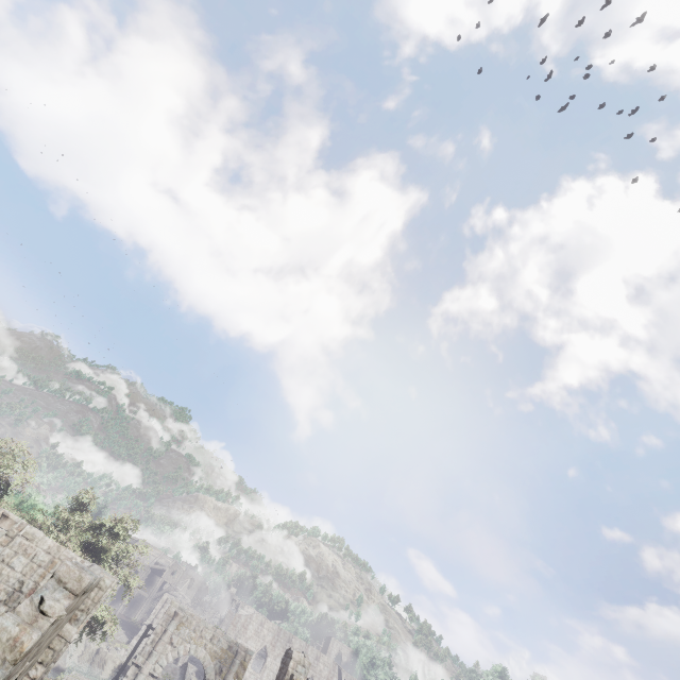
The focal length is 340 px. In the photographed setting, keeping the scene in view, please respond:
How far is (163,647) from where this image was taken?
82.5 feet

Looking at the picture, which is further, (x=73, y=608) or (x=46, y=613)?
(x=73, y=608)

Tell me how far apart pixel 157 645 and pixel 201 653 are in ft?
10.7

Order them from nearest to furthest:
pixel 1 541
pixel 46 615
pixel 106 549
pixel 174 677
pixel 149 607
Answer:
pixel 46 615, pixel 1 541, pixel 106 549, pixel 174 677, pixel 149 607

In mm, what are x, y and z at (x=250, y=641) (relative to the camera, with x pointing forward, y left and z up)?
(50875, 13434, -45072)

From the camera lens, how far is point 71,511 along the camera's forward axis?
2202cm

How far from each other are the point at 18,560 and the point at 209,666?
1897 centimetres

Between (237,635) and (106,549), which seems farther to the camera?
(237,635)

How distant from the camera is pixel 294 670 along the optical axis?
20.1 metres

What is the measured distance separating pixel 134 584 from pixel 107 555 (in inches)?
105

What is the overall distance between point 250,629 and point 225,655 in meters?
32.6

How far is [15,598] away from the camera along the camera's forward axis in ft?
45.7

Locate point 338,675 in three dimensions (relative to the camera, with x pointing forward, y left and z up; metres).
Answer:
(55.66, 0.26, -54.87)

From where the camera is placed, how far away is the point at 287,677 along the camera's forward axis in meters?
19.9

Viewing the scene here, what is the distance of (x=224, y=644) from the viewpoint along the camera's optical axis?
86.9ft

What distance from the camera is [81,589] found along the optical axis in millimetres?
7992

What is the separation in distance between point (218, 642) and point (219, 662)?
1.20 m

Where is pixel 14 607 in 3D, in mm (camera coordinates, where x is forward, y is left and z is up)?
(13805, 13222, -10850)

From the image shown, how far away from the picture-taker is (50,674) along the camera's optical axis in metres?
28.9

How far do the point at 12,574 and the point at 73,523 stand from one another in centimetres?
664

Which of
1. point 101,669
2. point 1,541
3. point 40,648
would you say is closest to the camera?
point 40,648

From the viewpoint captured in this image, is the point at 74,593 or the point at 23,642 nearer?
the point at 23,642

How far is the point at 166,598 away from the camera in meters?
49.5
